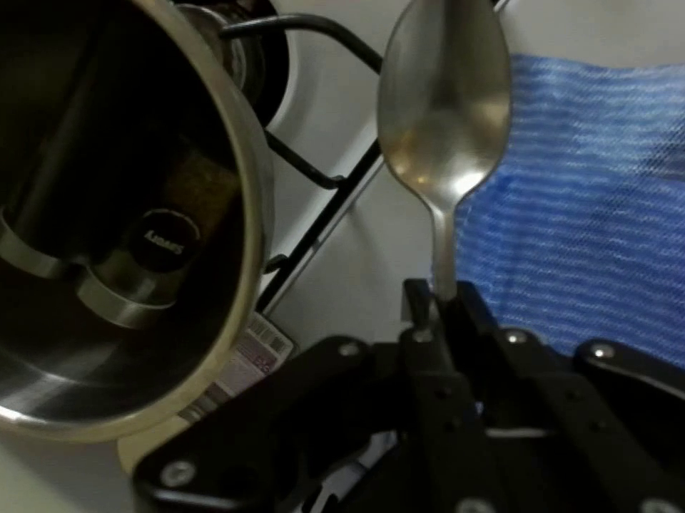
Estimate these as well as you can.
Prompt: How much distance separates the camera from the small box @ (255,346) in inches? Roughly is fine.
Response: 11 inches.

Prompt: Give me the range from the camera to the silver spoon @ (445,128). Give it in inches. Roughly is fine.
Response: 6 inches.

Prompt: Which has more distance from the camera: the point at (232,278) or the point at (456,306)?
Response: The point at (232,278).

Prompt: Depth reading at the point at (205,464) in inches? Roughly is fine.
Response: 3 inches.

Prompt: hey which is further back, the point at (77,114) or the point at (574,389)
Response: The point at (77,114).

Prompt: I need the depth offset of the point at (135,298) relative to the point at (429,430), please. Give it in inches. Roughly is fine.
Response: 6 inches.

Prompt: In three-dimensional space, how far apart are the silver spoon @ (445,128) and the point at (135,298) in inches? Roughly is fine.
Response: 6 inches.

